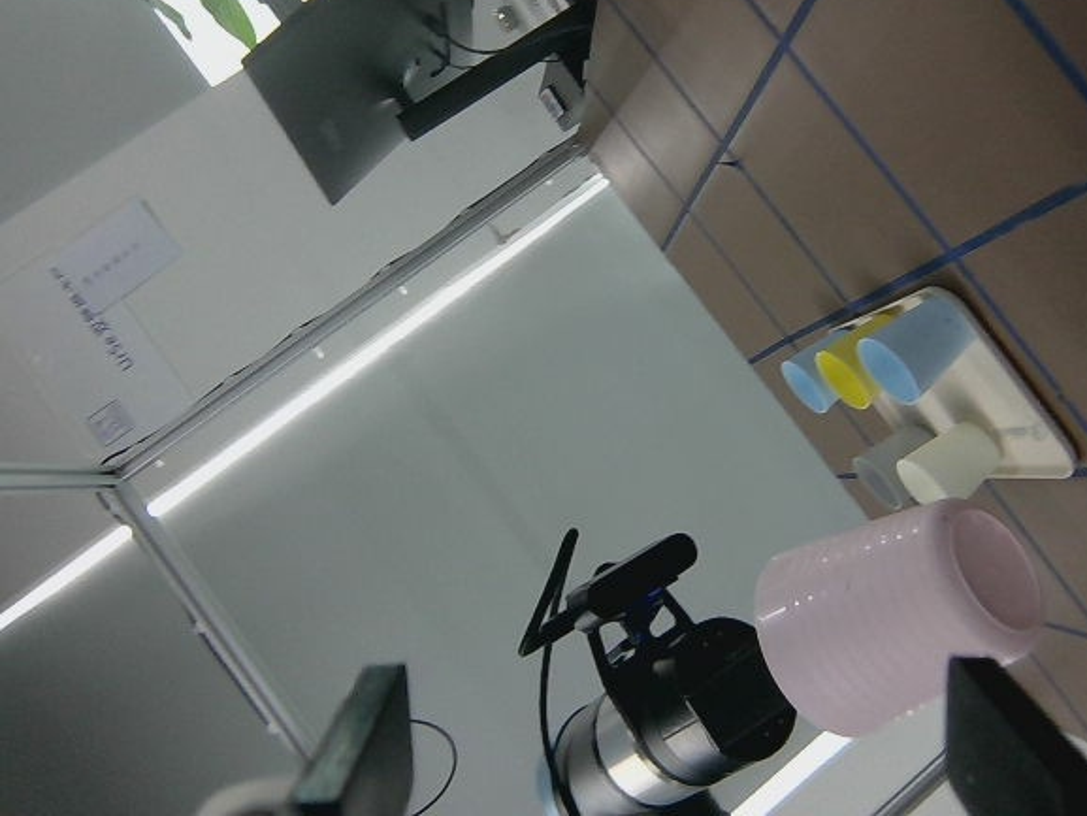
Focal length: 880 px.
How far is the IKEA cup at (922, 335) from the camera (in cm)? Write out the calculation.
Physical size ≈ 9.9 cm
Edges: (877, 381), (955, 304)
Size in the image = √((955 - 877)² + (381 - 304)²) = 110 px
Depth = focal length × physical size / size in the image = 880 × 9.9 / 110 = 79.2 cm
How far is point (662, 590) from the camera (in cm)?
47.9
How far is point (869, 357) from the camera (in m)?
0.83
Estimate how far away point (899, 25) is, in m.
0.64
